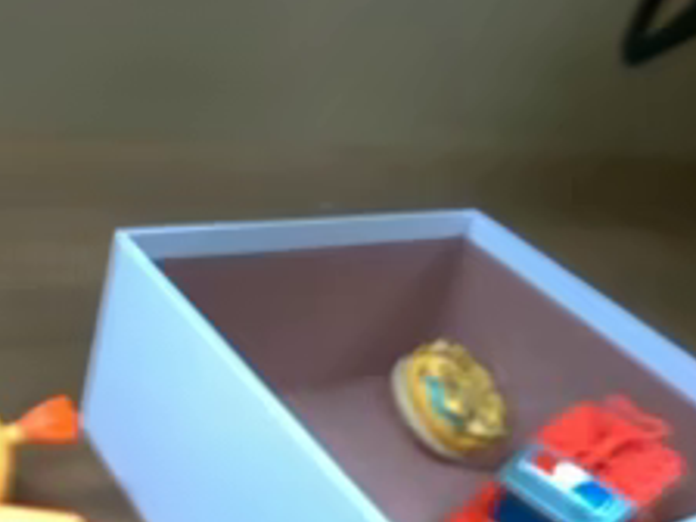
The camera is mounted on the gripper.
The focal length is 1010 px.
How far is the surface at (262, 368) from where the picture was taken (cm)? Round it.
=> About 44 centimeters.
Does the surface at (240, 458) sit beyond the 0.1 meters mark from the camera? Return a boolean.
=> True
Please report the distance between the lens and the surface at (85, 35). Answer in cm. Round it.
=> About 63 centimeters.
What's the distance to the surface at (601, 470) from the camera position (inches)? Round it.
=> About 14 inches.
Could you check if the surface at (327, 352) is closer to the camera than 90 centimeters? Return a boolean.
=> True
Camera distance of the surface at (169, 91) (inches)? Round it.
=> About 27 inches.
